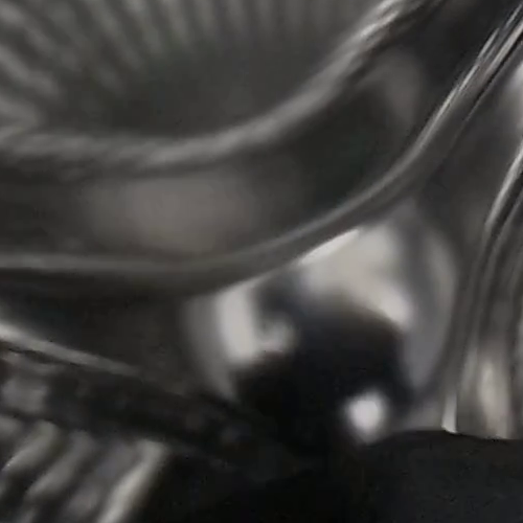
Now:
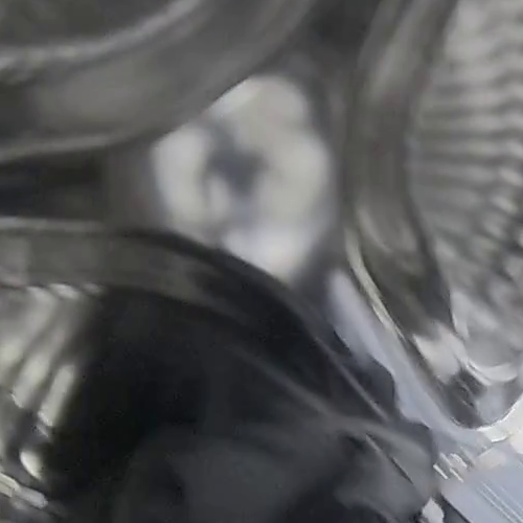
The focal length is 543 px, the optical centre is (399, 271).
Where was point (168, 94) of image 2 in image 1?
[254, 227]
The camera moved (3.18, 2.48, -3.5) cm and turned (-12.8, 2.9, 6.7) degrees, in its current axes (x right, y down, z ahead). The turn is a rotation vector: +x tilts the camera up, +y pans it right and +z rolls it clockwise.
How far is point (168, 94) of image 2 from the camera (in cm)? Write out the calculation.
In image 1: (254, 227)
Lens distortion: too large to triangulate
Estimated depth ≈ 20.8 cm
